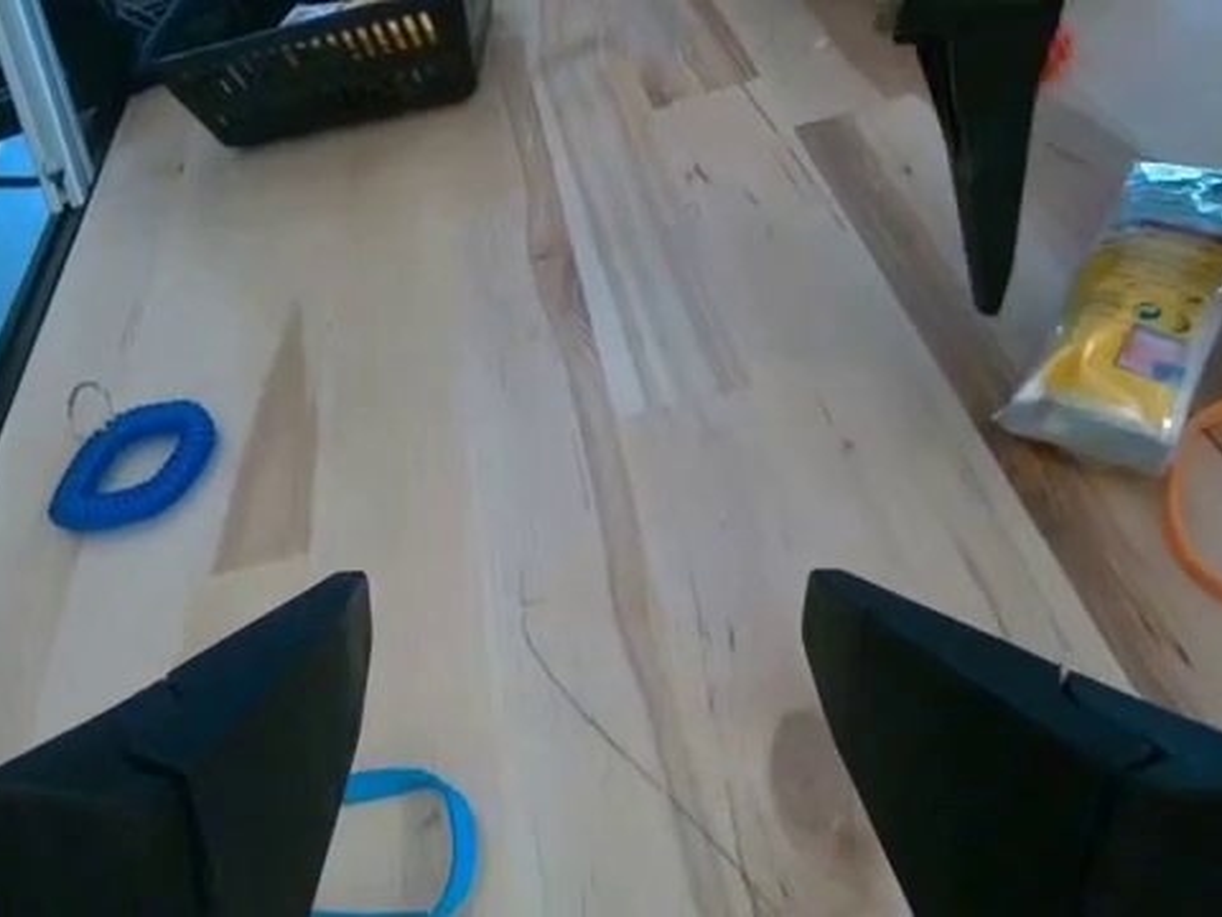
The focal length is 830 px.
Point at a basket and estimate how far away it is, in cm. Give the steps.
Pixel: (273, 80)
Edges: (154, 73), (477, 73)
Size in pixels = 477 - 154 = 323 px
Actual size ~ 14.2 cm
Depth = focal length * actual size / size in pixels = 830 * 14.2 / 323 = 36.5 cm
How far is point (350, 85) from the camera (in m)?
0.363
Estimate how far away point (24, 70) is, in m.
0.406
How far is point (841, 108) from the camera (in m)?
0.300
